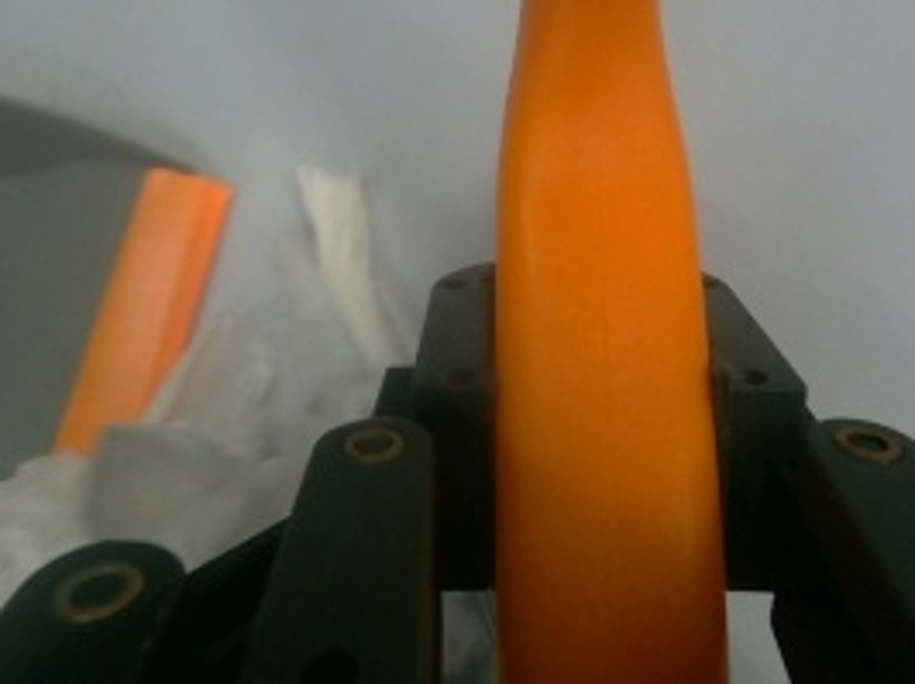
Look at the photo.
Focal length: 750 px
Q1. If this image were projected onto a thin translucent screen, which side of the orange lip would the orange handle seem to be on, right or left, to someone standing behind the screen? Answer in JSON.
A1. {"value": "left"}

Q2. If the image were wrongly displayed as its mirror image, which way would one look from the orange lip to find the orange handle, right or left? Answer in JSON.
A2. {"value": "left"}

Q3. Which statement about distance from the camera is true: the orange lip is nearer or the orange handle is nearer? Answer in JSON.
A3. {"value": "the orange handle is nearer"}

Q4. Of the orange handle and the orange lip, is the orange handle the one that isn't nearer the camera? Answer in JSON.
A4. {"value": "no"}

